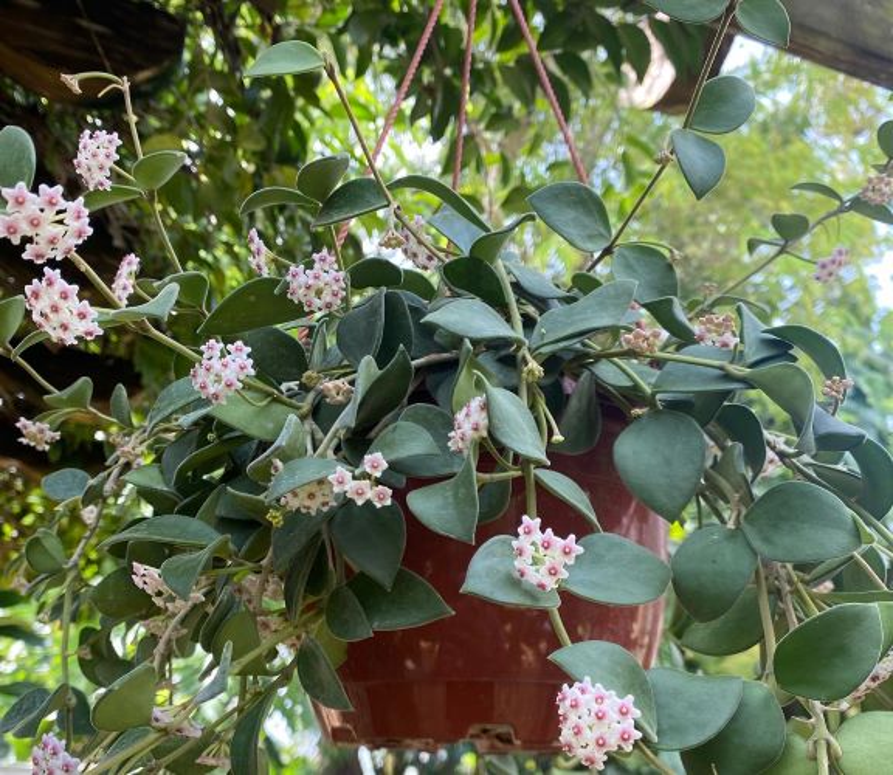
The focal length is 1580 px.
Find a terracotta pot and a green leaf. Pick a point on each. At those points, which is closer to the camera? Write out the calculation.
Terracotta pot: at (490, 637), depth ≈ 80.5 cm
Green leaf: at (166, 532), depth ≈ 73.2 cm
Depths: 73.2 < 80.5
Closer: green leaf
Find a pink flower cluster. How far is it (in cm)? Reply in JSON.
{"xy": [596, 723], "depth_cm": 60.8}
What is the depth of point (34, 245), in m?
0.681
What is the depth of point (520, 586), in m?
0.633
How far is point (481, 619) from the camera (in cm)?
80.7
